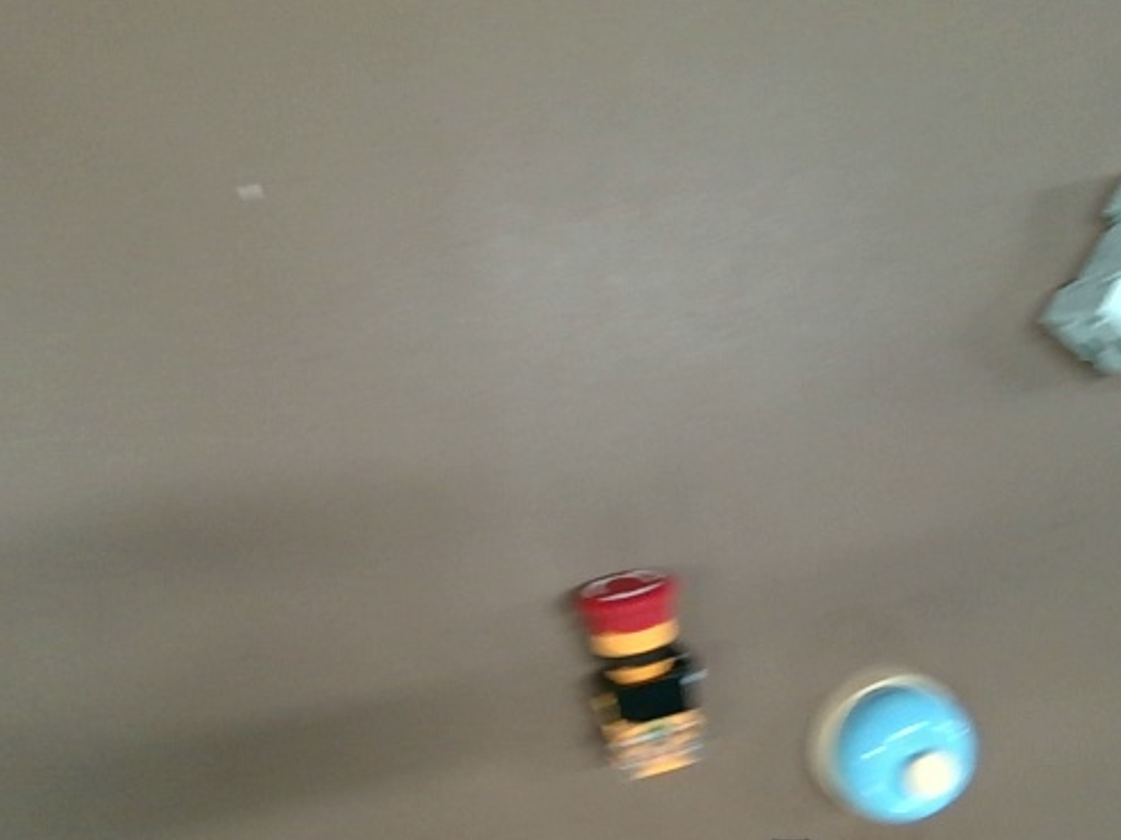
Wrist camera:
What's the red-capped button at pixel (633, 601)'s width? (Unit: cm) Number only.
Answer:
3.7
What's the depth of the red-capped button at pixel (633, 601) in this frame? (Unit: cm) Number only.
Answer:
33.4
